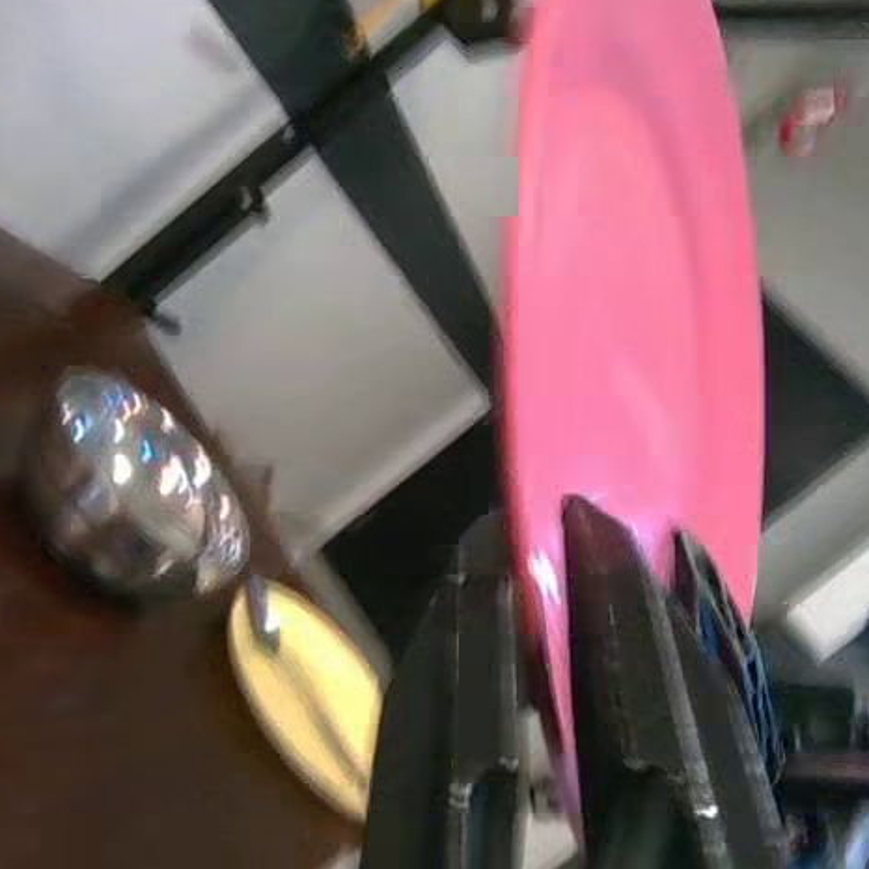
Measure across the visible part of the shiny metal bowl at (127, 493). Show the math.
Actual size ≈ 15.0 cm
Edge pixels: (39, 428), (235, 573)
Size in the image = √((235 − 39)² + (573 − 428)²) = 244 px
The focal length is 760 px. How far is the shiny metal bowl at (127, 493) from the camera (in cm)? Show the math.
Distance from the camera = focal length × actual size / size in the image = 760 × 15.0 / 244 = 46.7 cm
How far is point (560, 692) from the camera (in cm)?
8.7
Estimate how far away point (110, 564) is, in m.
0.429
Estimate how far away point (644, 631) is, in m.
0.079
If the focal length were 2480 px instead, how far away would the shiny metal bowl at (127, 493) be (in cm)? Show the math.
Distance from the camera = focal length × actual size / size in the image = 2480 × 15.0 / 244 = 152.5 cm
